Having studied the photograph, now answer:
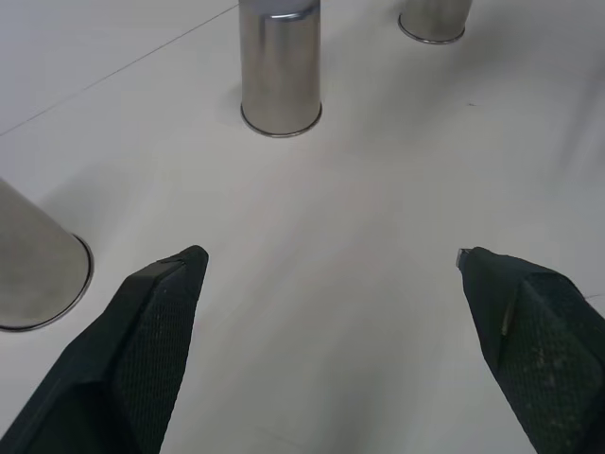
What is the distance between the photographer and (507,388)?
0.077 m

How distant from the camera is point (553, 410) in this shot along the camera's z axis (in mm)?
64

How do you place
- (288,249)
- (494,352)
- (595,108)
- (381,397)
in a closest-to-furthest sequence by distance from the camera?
(494,352) → (381,397) → (288,249) → (595,108)

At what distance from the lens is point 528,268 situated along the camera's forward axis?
7.7cm

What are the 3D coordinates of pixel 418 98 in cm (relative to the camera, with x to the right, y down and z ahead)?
(9.0, -10.1, 28.9)

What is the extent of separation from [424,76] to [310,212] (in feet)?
0.540

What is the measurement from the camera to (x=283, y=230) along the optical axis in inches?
8.92

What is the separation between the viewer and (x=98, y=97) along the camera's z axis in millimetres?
286

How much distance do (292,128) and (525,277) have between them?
0.218 metres

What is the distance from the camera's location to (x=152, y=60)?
31.1cm

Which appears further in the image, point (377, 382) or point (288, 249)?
point (288, 249)

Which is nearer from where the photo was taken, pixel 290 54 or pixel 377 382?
pixel 377 382

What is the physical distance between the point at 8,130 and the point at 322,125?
0.229m

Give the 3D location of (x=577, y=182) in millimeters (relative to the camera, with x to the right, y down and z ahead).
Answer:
(185, -31, 247)

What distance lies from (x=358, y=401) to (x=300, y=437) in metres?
0.030

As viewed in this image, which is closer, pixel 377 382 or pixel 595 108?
pixel 377 382

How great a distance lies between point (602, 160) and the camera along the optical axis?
0.842ft

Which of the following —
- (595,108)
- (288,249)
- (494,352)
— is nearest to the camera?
(494,352)

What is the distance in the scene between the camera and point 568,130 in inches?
10.64

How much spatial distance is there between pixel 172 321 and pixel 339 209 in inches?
6.63

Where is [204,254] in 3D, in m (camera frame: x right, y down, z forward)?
(-0.027, 0.007, 0.102)

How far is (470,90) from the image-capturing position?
0.964 feet

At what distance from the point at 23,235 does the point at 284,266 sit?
0.128 m
